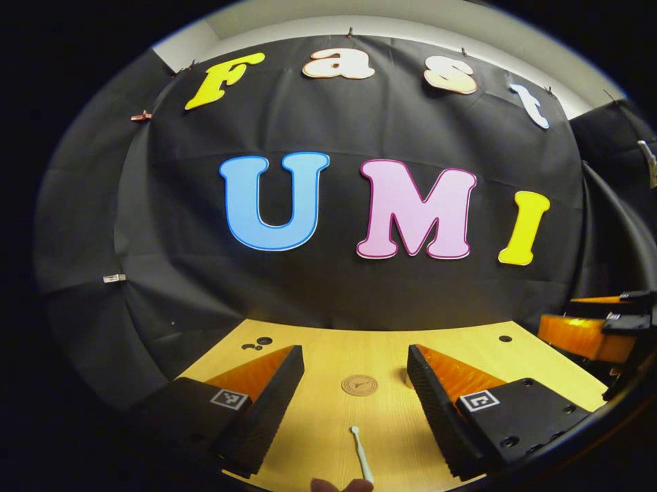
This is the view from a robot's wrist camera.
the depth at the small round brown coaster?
432 mm

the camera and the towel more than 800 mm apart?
I'd need a view that shows the towel, and this one doesn't.

